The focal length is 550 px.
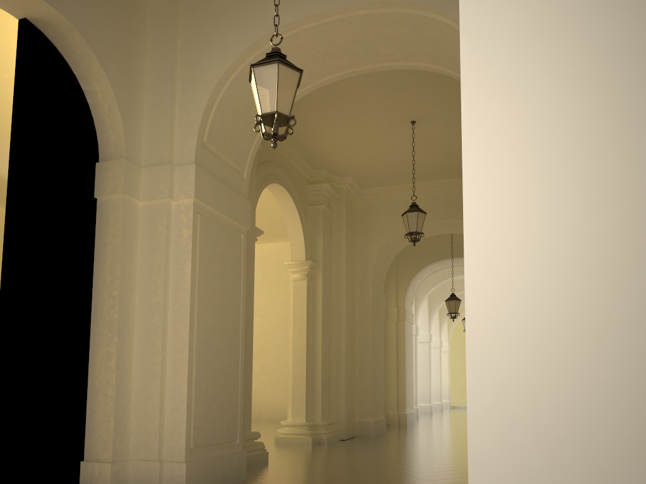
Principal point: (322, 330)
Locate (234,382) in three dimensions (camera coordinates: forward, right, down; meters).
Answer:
(7.57, -1.21, 0.72)

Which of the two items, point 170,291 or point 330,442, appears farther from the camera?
point 330,442

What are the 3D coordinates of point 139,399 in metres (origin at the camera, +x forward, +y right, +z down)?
(6.58, -2.18, 0.82)

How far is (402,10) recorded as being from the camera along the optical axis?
624cm

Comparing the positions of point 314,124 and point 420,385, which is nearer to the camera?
point 314,124

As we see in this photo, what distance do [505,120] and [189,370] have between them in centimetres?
586

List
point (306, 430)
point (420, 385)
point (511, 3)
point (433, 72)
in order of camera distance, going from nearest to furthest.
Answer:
point (511, 3), point (433, 72), point (306, 430), point (420, 385)

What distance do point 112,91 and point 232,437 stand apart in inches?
179

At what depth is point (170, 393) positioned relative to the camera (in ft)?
21.5

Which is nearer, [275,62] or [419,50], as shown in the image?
[275,62]

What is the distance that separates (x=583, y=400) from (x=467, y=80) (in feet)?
2.21

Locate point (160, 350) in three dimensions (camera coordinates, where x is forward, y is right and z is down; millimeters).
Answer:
(6547, -1925, 238)

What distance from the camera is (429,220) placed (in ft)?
47.1

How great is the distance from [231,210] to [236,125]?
1136 millimetres

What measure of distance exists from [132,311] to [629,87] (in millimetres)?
6344

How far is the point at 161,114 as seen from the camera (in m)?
6.89

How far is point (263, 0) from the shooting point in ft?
21.9

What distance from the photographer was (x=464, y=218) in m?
1.10

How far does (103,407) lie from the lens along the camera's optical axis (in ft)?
20.9

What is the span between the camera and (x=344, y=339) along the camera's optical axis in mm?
13785

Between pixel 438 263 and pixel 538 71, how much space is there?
722 inches

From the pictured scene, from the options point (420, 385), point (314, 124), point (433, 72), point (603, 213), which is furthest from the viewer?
point (420, 385)

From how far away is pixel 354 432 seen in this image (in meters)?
14.3
